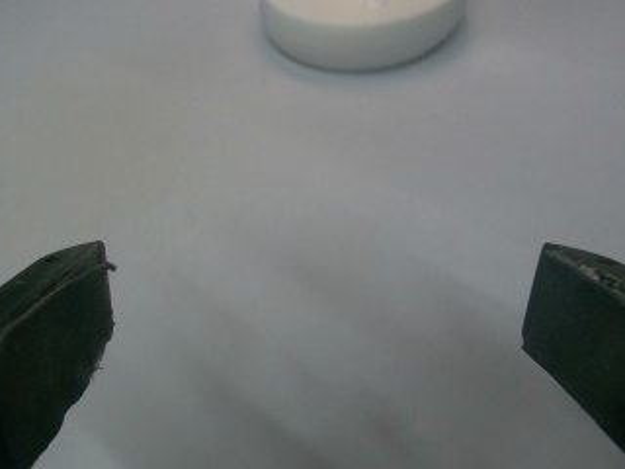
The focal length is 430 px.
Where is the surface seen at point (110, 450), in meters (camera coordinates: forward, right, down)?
(0.128, -0.064, 0.068)

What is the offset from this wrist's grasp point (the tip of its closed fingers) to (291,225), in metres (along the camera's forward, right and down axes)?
(0.065, -0.007, -0.010)

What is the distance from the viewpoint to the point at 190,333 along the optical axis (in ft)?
0.494

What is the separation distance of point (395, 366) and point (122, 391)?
0.302 ft

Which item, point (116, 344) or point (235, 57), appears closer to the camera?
point (116, 344)

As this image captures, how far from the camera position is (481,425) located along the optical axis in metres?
0.131

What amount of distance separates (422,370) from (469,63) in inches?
6.91

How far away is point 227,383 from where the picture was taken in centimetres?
13.9

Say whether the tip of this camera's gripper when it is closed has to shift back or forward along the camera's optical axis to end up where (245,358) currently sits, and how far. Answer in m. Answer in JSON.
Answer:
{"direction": "forward", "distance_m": 0.032}

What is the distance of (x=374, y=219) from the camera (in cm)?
17.8

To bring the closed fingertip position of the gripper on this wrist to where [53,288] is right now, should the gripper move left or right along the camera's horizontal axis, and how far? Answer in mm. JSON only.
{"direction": "left", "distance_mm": 41}

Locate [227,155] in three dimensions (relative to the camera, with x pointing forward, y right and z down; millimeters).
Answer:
(204, -42, -38)

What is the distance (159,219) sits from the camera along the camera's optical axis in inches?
7.16

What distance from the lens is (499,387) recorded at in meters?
0.137

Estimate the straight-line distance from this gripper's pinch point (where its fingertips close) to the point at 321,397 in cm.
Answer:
5.2

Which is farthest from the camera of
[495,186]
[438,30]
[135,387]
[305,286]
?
[438,30]

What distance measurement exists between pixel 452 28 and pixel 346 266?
0.157 meters

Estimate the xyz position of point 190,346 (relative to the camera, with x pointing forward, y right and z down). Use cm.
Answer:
(14.8, -4.4, 4.0)

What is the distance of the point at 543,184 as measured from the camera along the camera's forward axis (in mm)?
186

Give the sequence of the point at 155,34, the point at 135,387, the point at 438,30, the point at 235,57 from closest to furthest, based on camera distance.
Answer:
the point at 135,387, the point at 438,30, the point at 235,57, the point at 155,34

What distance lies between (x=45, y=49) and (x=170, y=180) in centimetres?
17.1

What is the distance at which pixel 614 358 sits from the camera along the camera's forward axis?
7.4 cm

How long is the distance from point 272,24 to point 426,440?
22.1 centimetres

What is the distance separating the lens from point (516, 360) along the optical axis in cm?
14.2

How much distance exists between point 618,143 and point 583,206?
0.144ft

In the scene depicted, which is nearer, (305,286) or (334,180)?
(305,286)

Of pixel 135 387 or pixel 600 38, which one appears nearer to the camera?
pixel 135 387
